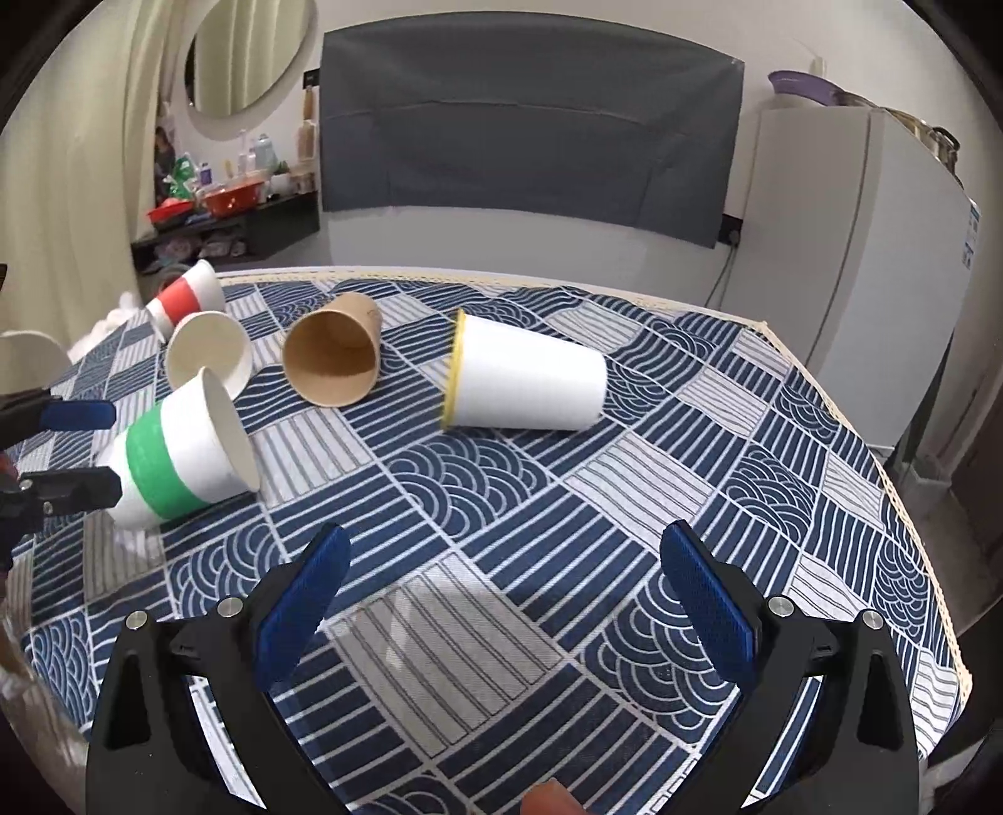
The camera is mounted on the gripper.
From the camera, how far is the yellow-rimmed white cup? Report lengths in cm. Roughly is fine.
21
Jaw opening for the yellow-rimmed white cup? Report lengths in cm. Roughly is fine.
6
